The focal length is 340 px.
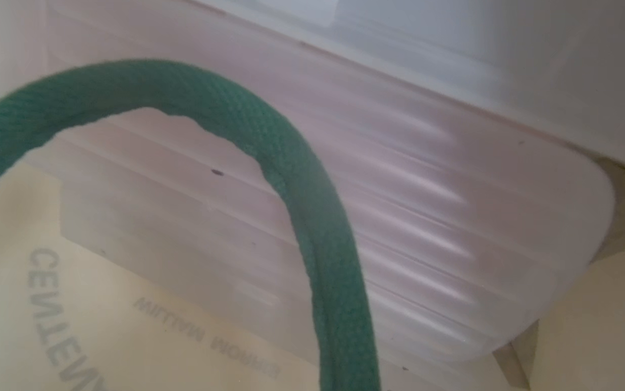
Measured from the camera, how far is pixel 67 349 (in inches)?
4.92

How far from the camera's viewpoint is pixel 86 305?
0.14m

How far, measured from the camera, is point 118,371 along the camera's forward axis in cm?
13.0

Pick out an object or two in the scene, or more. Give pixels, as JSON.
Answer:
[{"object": "pencil case", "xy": [377, 190]}, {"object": "green handle", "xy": [172, 91]}]

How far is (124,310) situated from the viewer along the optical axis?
146 mm

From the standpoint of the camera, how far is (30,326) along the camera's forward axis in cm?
12.2

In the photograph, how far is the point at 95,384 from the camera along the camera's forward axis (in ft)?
0.40

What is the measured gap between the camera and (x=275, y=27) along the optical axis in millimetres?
95

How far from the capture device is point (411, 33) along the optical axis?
93 millimetres
